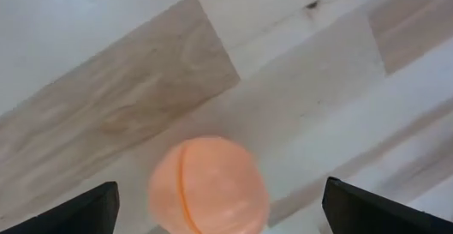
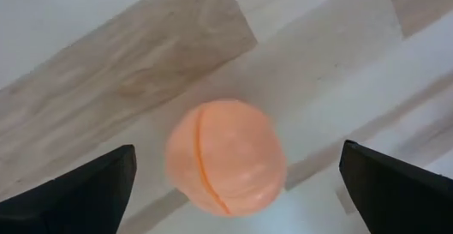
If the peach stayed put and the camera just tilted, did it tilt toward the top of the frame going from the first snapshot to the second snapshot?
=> No
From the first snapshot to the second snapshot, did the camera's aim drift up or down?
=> Down
